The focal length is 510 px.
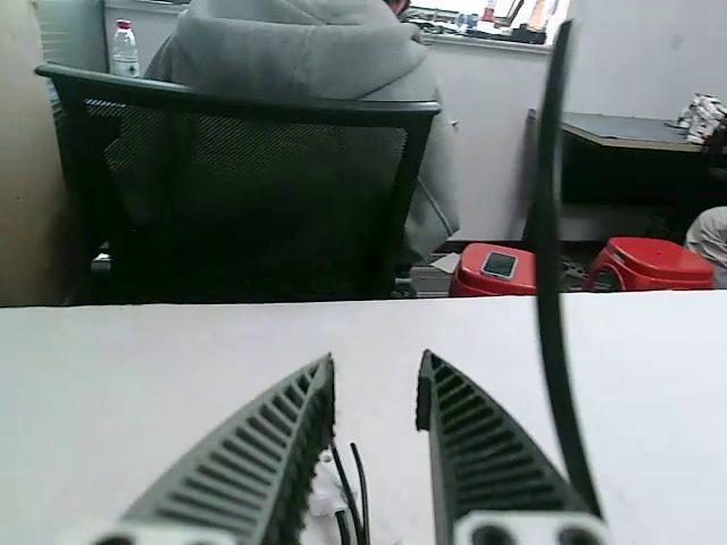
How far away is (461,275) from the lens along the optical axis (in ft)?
5.096

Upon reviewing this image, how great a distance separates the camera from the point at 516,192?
2.275m

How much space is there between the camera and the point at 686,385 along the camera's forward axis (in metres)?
0.435

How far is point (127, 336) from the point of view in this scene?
47.7cm

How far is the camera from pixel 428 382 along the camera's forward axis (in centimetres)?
12.0

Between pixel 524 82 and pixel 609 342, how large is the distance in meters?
1.854

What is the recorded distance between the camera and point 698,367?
1.512 feet

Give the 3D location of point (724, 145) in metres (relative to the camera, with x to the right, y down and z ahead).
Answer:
(1.303, -0.468, 1.857)

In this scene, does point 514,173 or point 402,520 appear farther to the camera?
point 514,173

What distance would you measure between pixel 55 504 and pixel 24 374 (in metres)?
0.157

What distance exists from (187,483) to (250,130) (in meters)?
0.586

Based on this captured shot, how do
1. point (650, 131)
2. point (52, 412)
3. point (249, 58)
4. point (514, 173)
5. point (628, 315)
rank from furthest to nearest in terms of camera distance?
1. point (514, 173)
2. point (650, 131)
3. point (249, 58)
4. point (628, 315)
5. point (52, 412)

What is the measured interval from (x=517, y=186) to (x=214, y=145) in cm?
186.2

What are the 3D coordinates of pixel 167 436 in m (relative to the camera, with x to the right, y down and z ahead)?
(-0.138, 0.113, 0.362)

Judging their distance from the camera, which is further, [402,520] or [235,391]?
[235,391]

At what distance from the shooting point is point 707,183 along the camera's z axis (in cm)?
222.8

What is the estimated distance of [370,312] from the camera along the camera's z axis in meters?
0.530

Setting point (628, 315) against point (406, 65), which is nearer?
point (628, 315)

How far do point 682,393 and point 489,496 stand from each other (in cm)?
42.0

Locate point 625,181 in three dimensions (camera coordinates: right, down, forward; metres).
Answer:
(1.096, -0.394, 2.163)

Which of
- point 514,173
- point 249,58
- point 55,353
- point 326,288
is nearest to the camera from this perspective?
point 55,353

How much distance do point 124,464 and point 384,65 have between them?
1.733 ft

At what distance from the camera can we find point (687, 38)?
209.7 cm
